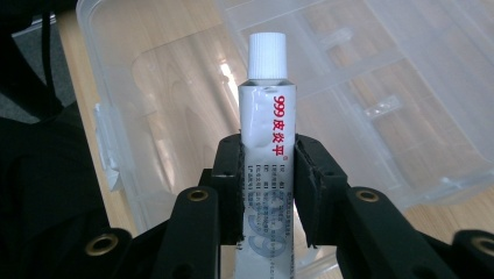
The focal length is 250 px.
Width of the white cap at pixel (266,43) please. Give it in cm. 1.4
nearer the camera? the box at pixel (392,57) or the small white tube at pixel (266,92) small white tube
